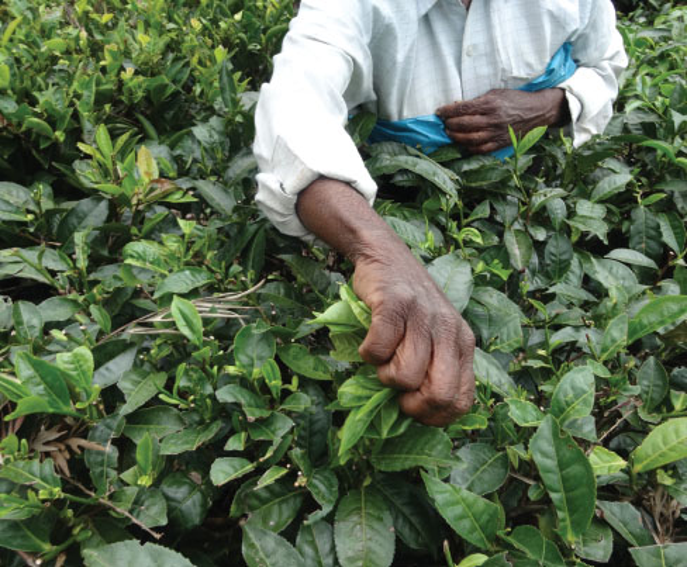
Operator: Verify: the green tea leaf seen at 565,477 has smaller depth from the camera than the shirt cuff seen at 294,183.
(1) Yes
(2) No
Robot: 1
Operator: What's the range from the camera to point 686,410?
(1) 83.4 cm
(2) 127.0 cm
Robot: 1
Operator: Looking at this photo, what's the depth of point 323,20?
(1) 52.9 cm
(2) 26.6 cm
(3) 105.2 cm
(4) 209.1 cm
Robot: 3
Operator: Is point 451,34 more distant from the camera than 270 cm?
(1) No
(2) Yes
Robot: 1
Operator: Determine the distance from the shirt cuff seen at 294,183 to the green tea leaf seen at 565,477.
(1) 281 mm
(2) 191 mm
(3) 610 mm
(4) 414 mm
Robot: 4
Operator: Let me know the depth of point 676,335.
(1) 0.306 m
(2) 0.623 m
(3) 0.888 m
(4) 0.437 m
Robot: 3
